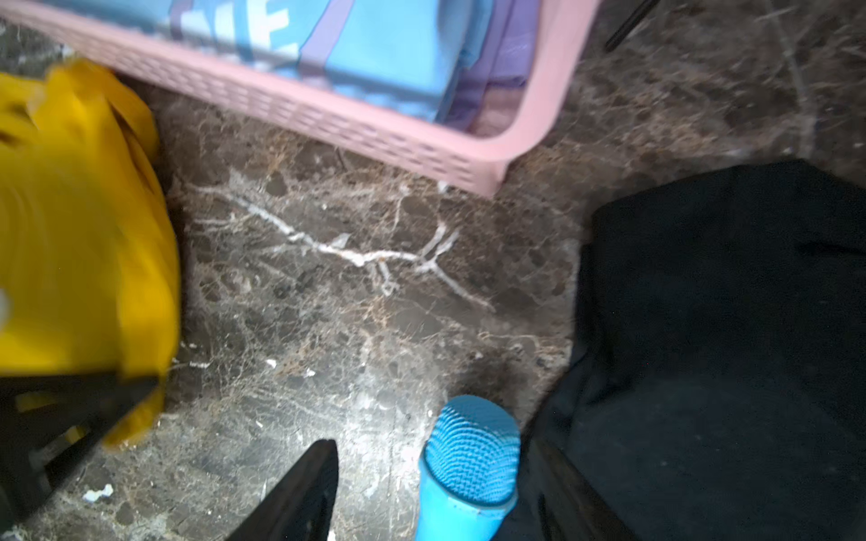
How far left or right of the fingertips is the lilac shirt located at <509, 71>?
4.2 centimeters right
how far do the fingers have to go forward to get to the lilac shirt located at <509, 71>
13.1 centimeters
